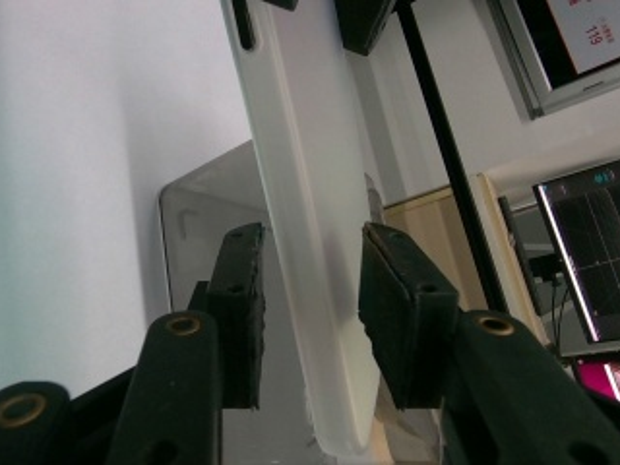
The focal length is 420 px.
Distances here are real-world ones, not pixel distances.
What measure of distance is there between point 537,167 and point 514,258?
0.32m

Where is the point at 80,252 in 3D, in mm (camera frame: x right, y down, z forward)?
(-123, 11, 216)

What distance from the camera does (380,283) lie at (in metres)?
0.09

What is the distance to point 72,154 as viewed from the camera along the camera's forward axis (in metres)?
0.23

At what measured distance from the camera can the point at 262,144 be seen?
0.08 m

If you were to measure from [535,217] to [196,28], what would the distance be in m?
1.97

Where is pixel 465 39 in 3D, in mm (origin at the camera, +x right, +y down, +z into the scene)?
(505, -629, 1407)

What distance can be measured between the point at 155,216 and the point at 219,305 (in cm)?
21.8

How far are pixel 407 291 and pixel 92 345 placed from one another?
191 millimetres

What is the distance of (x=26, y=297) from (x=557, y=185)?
5.711 ft

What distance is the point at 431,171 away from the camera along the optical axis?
1.44 m

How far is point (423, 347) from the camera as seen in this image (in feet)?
0.24

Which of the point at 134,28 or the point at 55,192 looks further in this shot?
the point at 134,28

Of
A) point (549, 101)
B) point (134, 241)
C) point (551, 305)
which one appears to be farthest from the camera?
point (551, 305)

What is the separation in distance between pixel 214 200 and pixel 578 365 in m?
1.64

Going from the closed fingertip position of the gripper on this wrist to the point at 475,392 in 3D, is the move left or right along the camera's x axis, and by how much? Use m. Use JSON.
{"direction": "right", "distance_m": 0.022}

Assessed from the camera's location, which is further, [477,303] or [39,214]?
[477,303]

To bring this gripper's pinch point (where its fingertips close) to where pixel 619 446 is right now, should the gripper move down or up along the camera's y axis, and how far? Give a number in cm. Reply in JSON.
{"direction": "down", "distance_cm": 1.7}

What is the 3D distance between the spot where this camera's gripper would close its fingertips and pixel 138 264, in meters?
0.17

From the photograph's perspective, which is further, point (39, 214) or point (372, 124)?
point (372, 124)

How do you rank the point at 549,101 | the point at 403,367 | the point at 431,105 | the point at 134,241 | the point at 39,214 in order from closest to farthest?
1. the point at 403,367
2. the point at 39,214
3. the point at 134,241
4. the point at 431,105
5. the point at 549,101

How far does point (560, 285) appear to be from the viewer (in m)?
1.72

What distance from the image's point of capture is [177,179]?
0.905 ft

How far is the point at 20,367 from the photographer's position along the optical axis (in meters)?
0.17

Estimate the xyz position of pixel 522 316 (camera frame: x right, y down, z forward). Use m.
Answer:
(0.607, 0.243, 1.256)

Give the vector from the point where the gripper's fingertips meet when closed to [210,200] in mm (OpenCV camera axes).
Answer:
(-61, -26, 139)

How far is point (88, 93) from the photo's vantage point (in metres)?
0.25
